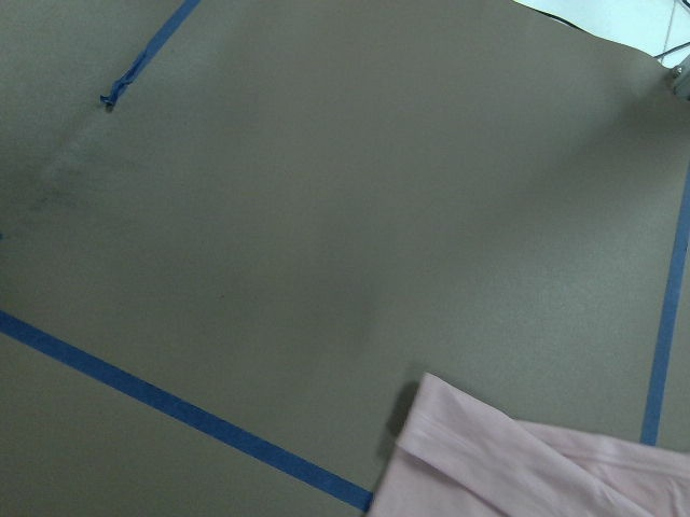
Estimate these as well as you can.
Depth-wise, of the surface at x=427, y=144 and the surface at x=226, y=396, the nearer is the surface at x=226, y=396.
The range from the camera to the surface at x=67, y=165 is 31.4 cm.
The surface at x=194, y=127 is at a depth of 33.6 cm.
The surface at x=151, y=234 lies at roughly 30.4 cm from the camera.
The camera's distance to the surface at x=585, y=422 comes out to 29.3 cm.
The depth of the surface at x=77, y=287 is 28.6 cm.
